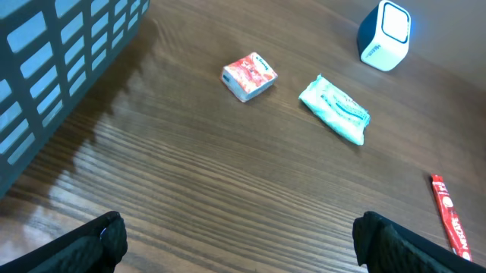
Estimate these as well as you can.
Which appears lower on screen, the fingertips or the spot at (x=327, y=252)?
The spot at (x=327, y=252).
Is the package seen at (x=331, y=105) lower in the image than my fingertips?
No.
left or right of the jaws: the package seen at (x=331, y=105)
Right.
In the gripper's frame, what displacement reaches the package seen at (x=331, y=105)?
Right: 0.138 m, down: 0.052 m, forward: 0.298 m.
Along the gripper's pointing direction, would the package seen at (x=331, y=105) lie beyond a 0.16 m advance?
Yes.
